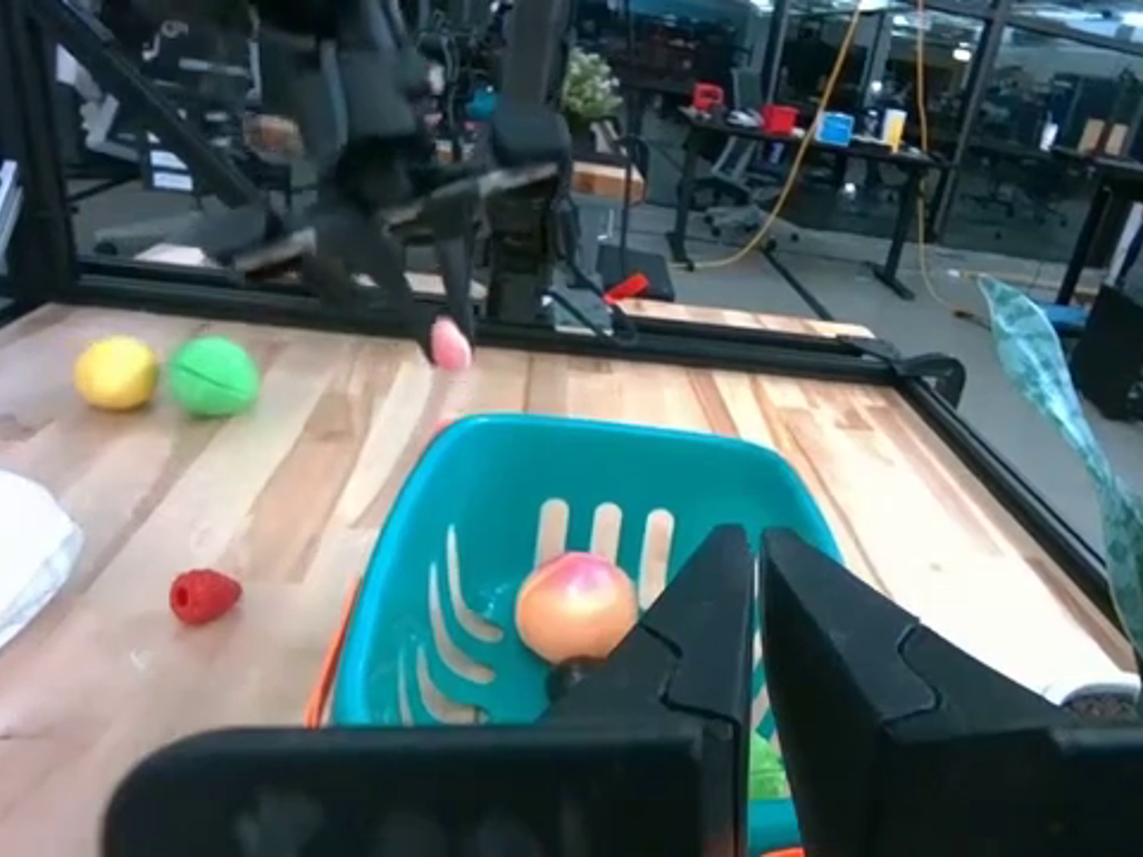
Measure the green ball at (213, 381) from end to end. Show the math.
Real span ≈ 6.0 cm
Opposite edges: (213, 336), (213, 415)
Span in pixels = 415 - 336 = 79 px
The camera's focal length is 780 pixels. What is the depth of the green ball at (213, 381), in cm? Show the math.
Depth = focal length · real span / span in pixels = 780 · 6.0 / 79 = 59.2 cm
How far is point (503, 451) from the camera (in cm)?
44.5
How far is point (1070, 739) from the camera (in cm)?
3.5
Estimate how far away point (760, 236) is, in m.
3.77
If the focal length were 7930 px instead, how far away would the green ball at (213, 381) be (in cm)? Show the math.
Depth = focal length · real span / span in pixels = 7930 · 6.0 / 79 = 602.3 cm
